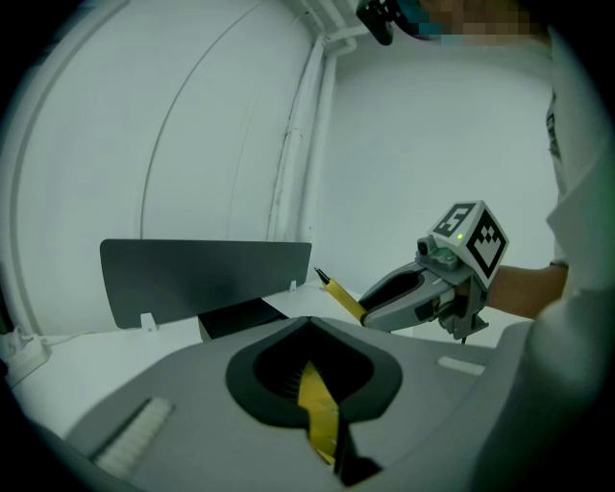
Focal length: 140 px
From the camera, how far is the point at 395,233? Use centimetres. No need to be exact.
73 centimetres

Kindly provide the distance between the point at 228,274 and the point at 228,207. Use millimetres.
260 millimetres

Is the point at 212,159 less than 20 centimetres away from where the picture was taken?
No

